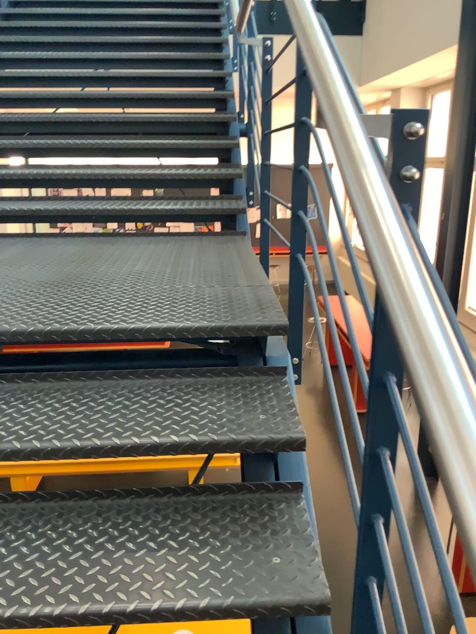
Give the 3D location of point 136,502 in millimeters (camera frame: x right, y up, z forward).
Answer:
(-235, -451, 1229)

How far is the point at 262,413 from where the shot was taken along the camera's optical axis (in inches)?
50.8

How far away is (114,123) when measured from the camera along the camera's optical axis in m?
3.60

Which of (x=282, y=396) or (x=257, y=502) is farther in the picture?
(x=282, y=396)

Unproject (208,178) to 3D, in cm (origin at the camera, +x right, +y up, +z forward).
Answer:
(-18, 82, 327)

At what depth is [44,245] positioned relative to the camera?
8.61 feet

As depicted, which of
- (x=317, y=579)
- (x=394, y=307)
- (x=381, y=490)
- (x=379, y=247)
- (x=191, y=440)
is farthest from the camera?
(x=191, y=440)

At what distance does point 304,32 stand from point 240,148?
2593mm

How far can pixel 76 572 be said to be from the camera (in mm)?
1025

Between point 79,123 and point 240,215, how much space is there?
4.68 feet

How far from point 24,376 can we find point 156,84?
3226 millimetres

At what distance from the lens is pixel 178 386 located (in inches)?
56.2

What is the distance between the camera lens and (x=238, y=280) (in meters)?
1.90

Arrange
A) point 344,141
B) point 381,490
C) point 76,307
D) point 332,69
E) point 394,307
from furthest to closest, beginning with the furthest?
1. point 76,307
2. point 381,490
3. point 332,69
4. point 344,141
5. point 394,307

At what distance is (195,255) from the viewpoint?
91.9 inches

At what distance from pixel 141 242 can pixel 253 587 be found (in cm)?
192

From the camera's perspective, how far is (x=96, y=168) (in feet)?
10.9

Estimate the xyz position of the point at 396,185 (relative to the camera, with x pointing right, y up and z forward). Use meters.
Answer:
(0.24, 0.19, 0.79)

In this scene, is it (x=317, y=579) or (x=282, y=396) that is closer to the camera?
(x=317, y=579)

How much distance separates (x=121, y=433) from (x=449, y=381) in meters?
0.95

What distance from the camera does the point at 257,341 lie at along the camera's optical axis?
160 centimetres

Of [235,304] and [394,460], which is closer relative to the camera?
[394,460]

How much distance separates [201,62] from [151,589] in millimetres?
4286
